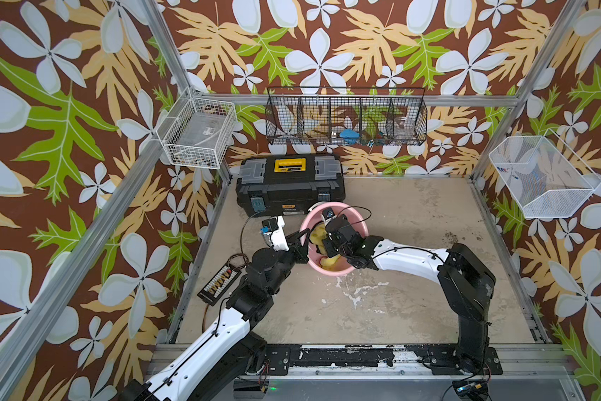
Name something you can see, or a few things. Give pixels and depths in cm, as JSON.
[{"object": "black connector board with wires", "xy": [212, 292], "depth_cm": 87.0}, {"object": "black base rail", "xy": [272, 360], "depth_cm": 75.5}, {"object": "blue object in black basket", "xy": [350, 135], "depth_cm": 96.3}, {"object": "black plastic toolbox", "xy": [284, 183], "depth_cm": 96.6}]
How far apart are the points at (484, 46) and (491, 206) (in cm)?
64.6
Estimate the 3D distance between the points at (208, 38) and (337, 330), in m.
0.999
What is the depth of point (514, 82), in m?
0.926
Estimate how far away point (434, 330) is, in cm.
82.0
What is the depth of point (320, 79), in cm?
91.1
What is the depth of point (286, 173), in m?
1.012
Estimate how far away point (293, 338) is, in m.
0.804
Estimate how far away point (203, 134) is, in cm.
86.8
